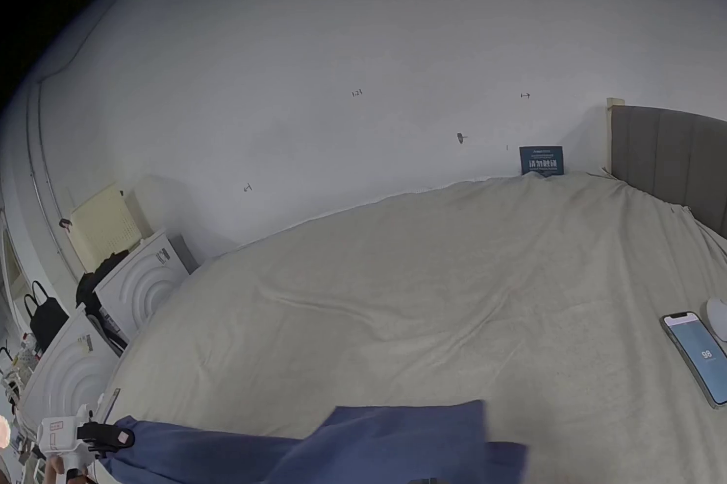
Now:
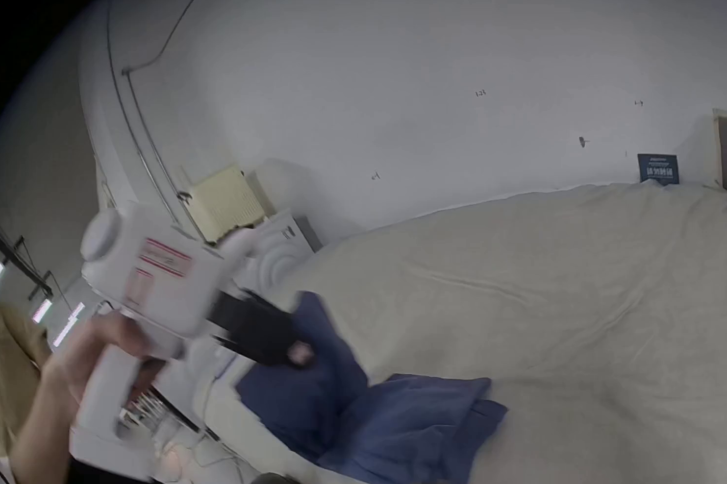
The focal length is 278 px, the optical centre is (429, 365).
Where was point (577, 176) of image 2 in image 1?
[454, 175]
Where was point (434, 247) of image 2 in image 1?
[292, 263]
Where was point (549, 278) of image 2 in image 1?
[401, 289]
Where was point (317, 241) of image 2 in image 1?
[194, 261]
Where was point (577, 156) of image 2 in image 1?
[455, 153]
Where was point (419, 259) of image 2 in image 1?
[275, 279]
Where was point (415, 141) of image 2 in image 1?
[288, 148]
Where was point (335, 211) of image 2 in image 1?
[209, 228]
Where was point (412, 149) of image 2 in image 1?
[284, 156]
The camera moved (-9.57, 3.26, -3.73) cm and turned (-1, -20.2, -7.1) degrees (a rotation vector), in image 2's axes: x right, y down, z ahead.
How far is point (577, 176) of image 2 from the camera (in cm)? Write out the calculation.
Match in image 1: (454, 175)
Lens distortion: too large to triangulate
Depth by eye ≈ 86.2 cm
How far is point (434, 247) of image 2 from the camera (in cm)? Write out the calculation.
Match in image 1: (292, 263)
Lens distortion: too large to triangulate
Depth by eye ≈ 76.0 cm
